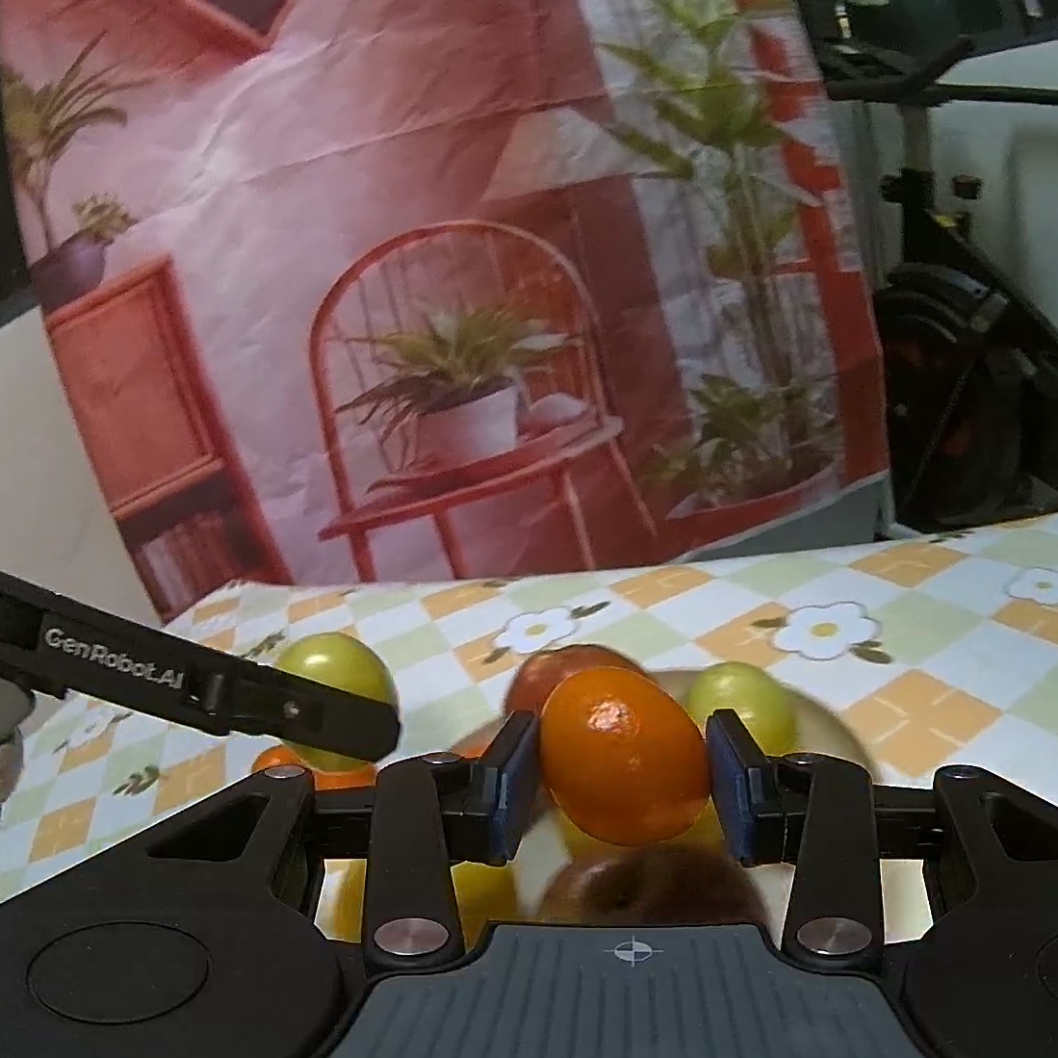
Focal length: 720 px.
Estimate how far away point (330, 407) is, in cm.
89.4
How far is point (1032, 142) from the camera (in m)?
1.044
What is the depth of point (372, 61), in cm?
76.1
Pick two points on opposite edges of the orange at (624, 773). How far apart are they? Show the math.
Actual size ≈ 3.6 cm
Edge pixels: (613, 668), (633, 847)
Apparent size = √((633 − 613)² + (847 − 668)²) = 180 px
